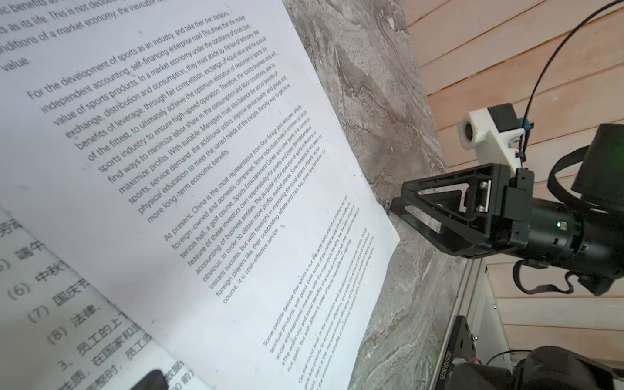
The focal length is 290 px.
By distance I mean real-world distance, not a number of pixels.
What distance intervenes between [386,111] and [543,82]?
0.990ft

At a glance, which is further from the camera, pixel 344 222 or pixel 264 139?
pixel 344 222

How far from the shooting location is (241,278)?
16.8 cm

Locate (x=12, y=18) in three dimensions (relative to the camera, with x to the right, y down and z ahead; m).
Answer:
(-0.116, -0.063, 0.116)

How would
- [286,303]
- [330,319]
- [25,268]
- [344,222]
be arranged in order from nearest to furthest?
[25,268], [286,303], [330,319], [344,222]

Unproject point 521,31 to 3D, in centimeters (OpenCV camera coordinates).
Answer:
(32.4, -23.4, 47.5)

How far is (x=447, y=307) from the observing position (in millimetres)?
409

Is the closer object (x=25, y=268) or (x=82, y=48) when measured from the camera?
(x=25, y=268)

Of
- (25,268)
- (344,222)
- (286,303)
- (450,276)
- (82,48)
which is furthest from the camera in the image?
(450,276)

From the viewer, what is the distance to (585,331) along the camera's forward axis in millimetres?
552

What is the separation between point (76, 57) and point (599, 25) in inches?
23.93

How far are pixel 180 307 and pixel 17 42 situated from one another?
4.72 inches

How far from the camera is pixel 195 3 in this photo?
18.2 centimetres

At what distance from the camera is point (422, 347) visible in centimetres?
33.3

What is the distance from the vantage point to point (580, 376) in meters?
0.277

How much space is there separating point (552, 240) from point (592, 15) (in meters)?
0.340

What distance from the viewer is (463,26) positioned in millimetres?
512

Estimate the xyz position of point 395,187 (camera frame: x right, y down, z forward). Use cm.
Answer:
(10.0, -0.7, 35.6)

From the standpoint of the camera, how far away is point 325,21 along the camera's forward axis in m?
0.300

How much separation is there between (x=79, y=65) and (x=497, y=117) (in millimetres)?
340

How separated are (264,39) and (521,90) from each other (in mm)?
469

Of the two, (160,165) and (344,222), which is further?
(344,222)

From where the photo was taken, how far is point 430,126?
496mm
